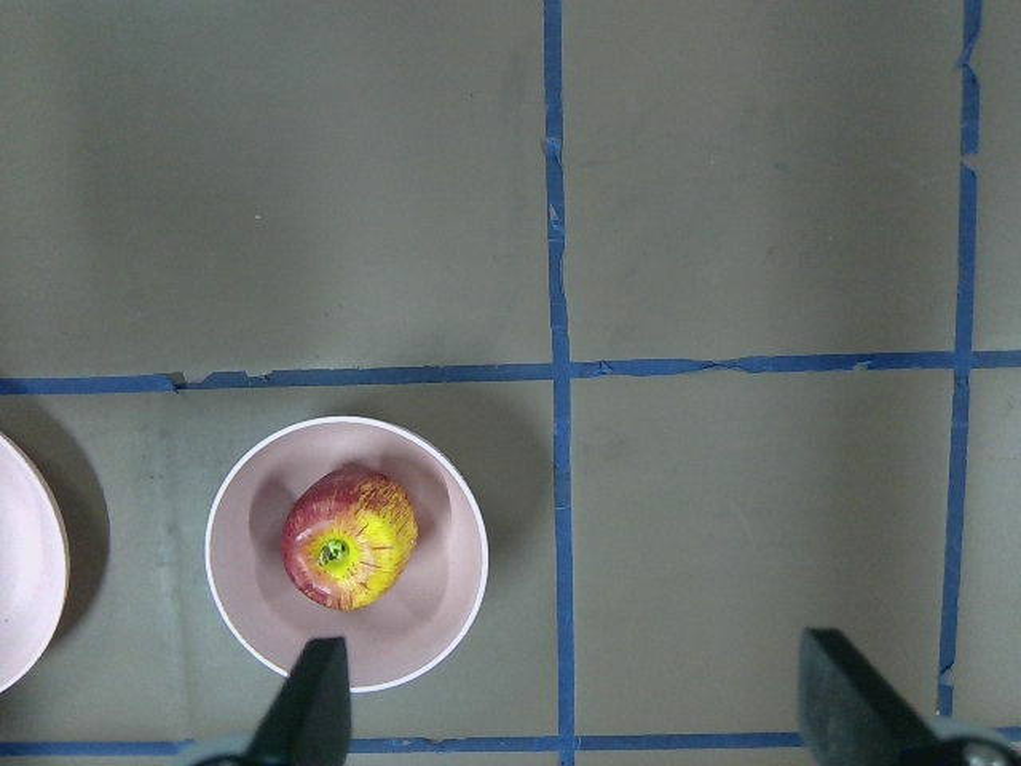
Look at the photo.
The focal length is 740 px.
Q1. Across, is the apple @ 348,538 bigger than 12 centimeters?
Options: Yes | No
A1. No

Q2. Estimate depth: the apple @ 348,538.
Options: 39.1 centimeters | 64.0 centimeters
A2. 39.1 centimeters

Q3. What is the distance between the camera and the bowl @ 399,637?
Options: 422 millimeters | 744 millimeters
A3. 422 millimeters

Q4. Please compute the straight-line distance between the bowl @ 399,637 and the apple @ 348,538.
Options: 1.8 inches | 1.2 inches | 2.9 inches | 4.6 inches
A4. 2.9 inches

